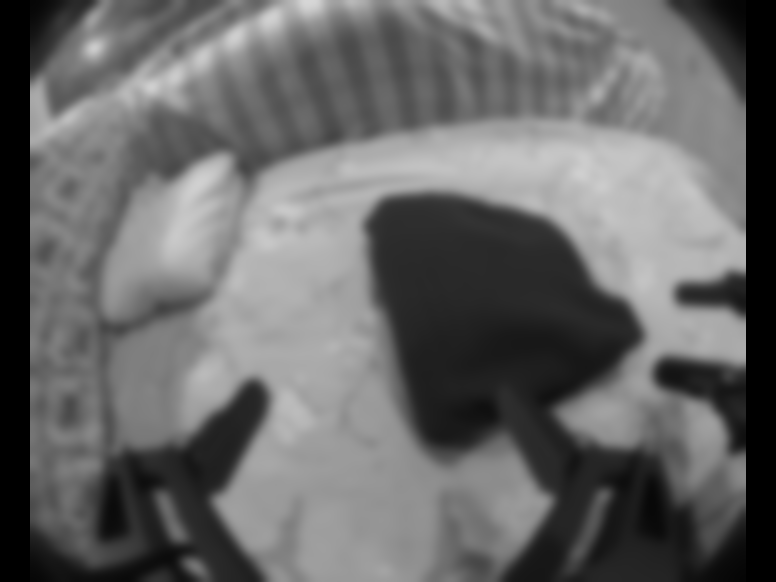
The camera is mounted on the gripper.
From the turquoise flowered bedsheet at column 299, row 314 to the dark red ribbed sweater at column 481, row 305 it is 21 cm.
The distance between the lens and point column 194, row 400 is 25 cm.
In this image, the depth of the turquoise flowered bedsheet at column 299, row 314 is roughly 31 cm.
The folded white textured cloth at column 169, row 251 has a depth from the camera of 33 cm.
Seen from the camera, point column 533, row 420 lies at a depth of 8 cm.
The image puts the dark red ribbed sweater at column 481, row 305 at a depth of 20 cm.
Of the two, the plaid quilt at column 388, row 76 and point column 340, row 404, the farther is the plaid quilt at column 388, row 76.
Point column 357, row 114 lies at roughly 46 cm from the camera.
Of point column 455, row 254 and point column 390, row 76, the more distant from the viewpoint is point column 390, row 76.
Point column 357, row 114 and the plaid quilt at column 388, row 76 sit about 10 cm from each other.
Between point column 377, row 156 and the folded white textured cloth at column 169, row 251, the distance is 40 cm.
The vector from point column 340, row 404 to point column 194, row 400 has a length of 18 cm.
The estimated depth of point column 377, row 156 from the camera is 47 cm.
